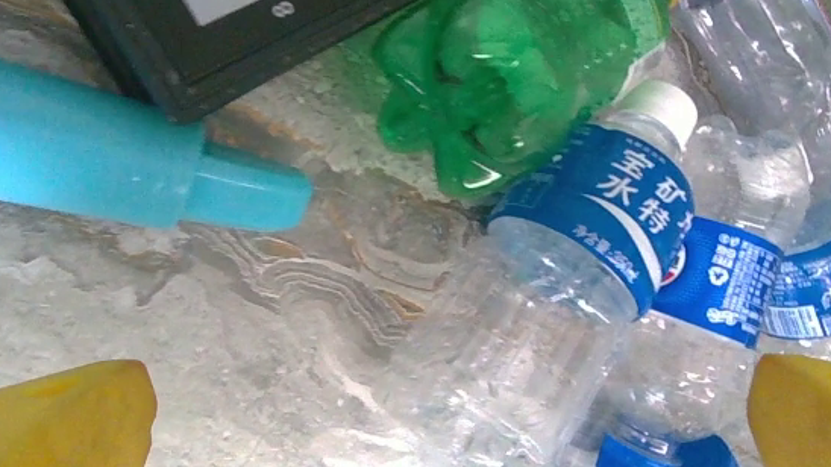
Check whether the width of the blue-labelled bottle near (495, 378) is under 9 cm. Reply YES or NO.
YES

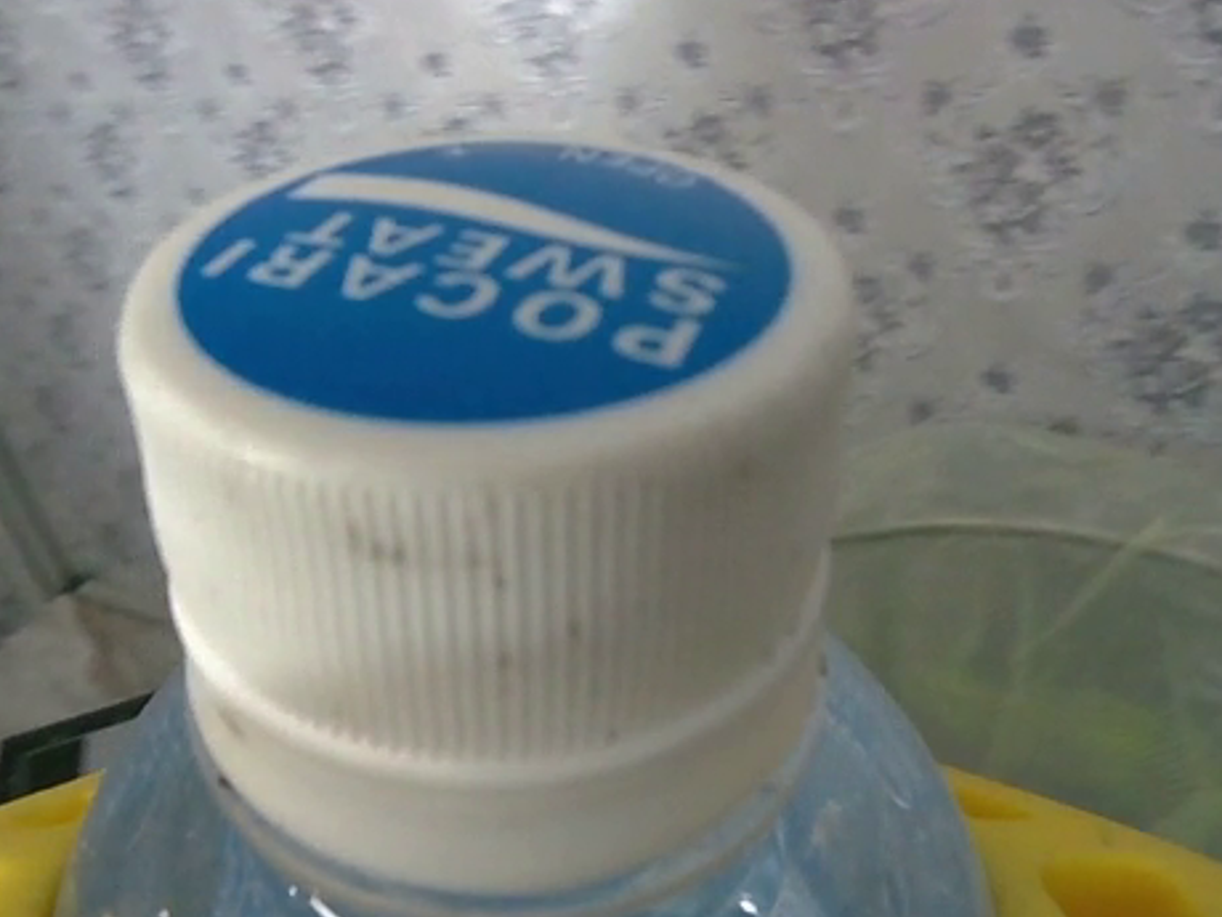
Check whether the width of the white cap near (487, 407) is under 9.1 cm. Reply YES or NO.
YES

